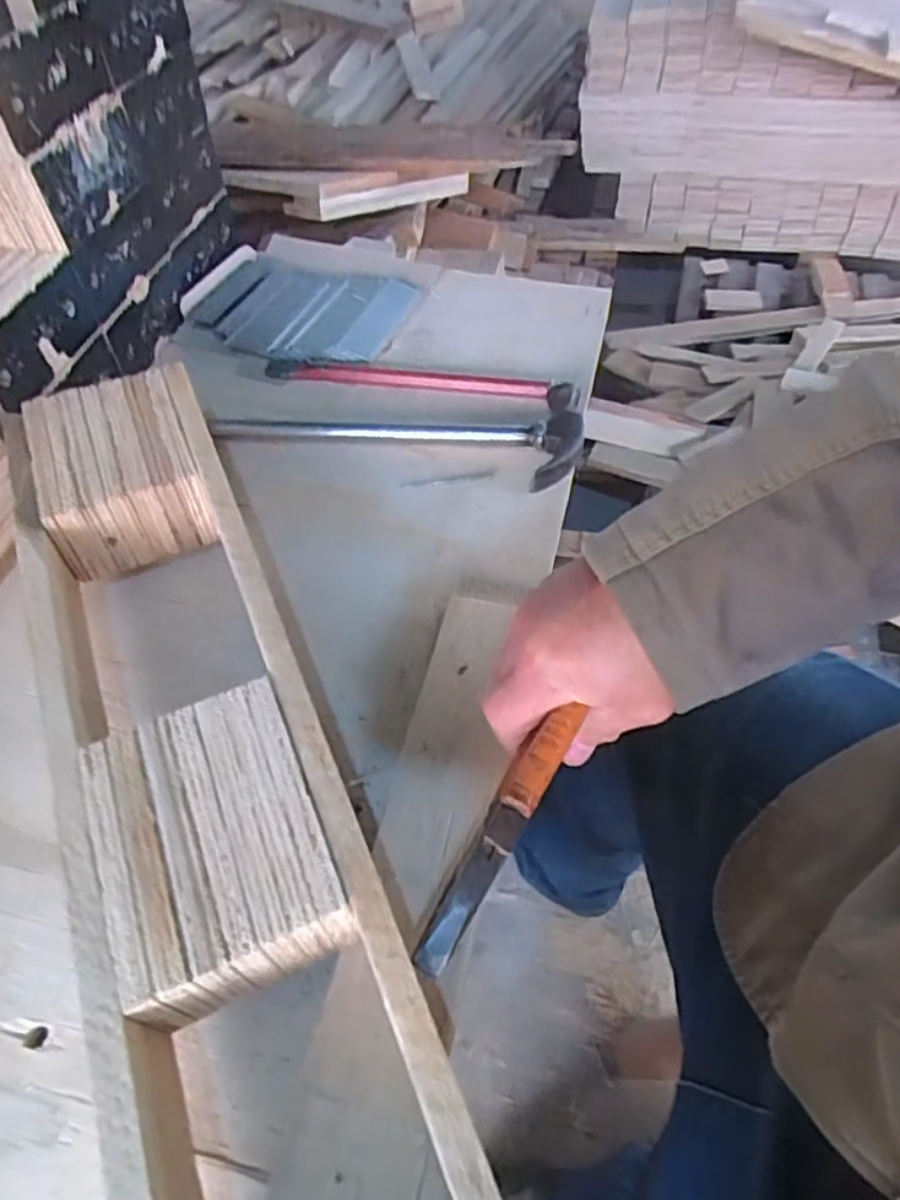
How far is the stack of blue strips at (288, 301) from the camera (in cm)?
67.2
